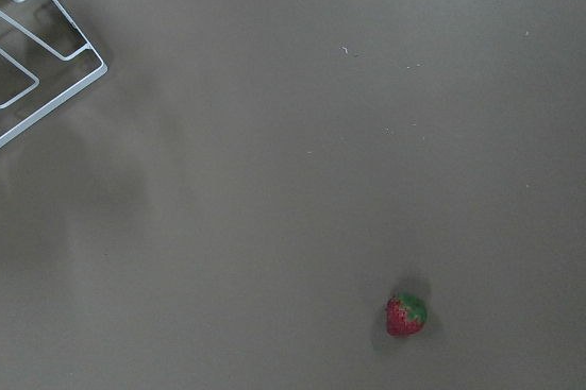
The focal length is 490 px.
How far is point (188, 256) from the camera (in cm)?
42.6
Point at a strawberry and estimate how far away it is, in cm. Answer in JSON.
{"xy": [405, 310], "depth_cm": 39.0}
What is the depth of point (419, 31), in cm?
47.3
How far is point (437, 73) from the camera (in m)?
0.463
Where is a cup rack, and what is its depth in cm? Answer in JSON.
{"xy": [5, 38], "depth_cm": 47.2}
